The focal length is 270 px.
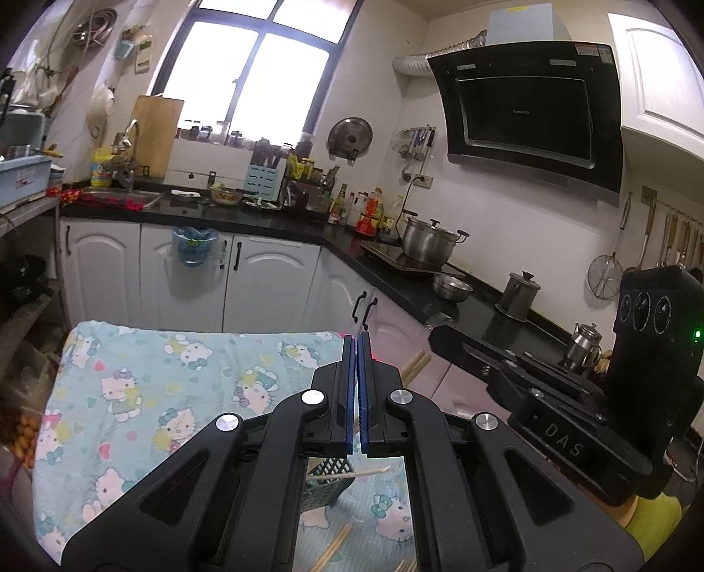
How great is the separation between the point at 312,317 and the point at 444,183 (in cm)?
100.4

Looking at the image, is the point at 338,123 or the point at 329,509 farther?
the point at 338,123

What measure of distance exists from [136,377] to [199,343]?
0.188 meters

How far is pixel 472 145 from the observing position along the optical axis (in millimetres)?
1073

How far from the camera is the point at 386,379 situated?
0.303 feet

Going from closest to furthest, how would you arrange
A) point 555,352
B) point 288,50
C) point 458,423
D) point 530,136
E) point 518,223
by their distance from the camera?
1. point 458,423
2. point 555,352
3. point 530,136
4. point 518,223
5. point 288,50

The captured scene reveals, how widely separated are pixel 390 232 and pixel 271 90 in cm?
119.3

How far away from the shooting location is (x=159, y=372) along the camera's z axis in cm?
41.9

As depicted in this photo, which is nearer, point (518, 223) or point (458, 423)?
point (458, 423)

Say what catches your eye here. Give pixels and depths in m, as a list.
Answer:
- pale blue cartoon-cat cloth (145, 387): 0.368 m

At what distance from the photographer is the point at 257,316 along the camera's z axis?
48.83 inches

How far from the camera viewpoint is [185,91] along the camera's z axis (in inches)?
43.38

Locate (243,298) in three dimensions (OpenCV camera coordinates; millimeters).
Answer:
(-491, 83, 1167)

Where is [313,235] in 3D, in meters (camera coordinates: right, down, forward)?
(-0.169, -0.204, 1.207)

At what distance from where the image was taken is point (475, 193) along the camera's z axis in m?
1.198

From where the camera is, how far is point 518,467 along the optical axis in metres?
0.048

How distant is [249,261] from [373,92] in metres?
1.418

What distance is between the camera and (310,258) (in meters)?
1.242
